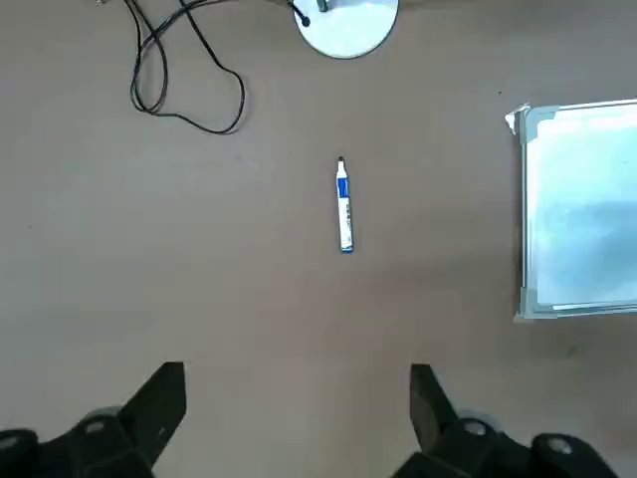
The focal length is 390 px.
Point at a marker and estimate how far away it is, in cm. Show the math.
Pixel: (343, 206)
Endpoints: (341, 157), (347, 253)
Size in pixels = sqrt((347 - 341)^2 + (253 - 157)^2) = 96 px
Real size ≈ 13.5 cm
Depth = focal length * real size / size in pixels = 390 * 13.5 / 96 = 54.8 cm
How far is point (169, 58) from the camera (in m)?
0.54
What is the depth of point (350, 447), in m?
0.61
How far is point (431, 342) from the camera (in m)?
0.58
